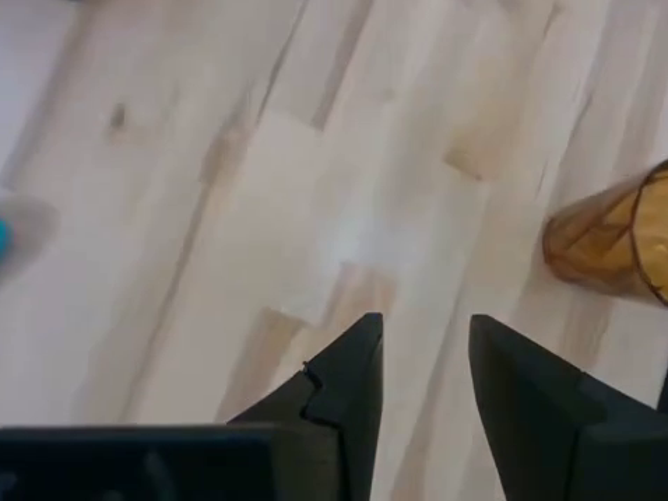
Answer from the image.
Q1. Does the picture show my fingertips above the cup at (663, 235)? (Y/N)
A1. N

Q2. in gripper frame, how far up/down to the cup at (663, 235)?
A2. down by 2.4 cm

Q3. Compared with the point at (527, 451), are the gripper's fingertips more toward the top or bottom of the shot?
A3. top

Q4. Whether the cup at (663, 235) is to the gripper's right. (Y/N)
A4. Y

